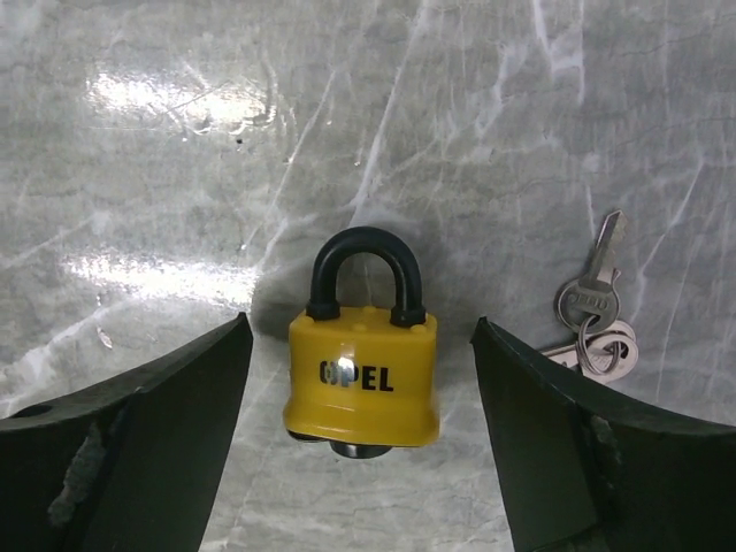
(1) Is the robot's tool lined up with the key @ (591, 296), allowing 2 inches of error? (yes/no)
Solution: No.
